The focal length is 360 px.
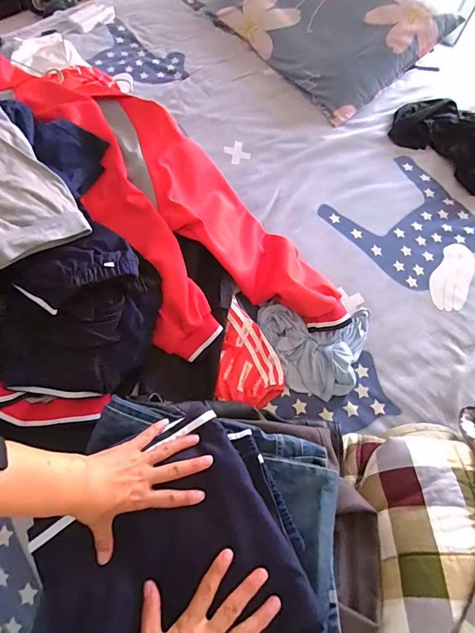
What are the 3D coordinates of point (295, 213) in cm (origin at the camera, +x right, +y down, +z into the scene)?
(13.6, -24.2, 83.6)

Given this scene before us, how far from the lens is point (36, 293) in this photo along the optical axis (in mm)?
567

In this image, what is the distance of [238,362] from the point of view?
68.6cm

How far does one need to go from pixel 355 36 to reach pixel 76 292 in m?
0.97

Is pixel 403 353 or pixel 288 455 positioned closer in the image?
pixel 288 455

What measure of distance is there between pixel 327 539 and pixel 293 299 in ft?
1.23

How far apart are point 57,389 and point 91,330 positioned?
0.377 ft

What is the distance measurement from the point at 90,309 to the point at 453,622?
0.61 m

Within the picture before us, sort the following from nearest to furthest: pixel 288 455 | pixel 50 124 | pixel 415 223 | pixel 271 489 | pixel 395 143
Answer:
pixel 271 489
pixel 288 455
pixel 50 124
pixel 415 223
pixel 395 143

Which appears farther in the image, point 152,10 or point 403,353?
point 152,10

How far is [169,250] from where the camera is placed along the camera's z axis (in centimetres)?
64.0

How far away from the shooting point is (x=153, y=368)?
0.66 metres

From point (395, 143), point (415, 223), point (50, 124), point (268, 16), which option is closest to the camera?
point (50, 124)

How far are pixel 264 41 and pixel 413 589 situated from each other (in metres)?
1.27

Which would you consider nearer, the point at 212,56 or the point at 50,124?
the point at 50,124

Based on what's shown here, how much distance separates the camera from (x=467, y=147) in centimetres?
89.7

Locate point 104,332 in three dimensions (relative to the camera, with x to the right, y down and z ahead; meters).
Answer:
(-0.217, 0.024, 0.590)

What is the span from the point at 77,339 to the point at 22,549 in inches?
12.92

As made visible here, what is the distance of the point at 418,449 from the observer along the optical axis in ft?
1.80

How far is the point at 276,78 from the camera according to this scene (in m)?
0.99

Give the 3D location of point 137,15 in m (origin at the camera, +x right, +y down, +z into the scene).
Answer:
(-0.316, -0.953, 1.091)

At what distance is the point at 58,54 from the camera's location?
868mm

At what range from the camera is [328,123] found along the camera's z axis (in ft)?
3.08
